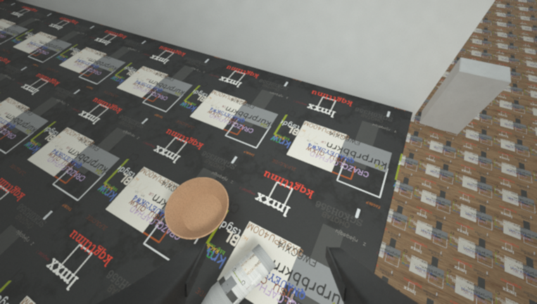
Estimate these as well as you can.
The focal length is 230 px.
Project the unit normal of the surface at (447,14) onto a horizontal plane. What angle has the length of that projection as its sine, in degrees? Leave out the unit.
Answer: 90
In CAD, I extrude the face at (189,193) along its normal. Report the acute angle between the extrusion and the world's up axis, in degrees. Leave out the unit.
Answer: 62
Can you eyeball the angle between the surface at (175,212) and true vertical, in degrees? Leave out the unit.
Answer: 28
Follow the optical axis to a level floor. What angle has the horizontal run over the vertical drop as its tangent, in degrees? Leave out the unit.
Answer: 34
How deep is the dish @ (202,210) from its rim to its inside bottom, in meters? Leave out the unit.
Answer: 0.03
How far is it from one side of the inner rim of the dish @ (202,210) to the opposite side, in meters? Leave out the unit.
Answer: 0.11
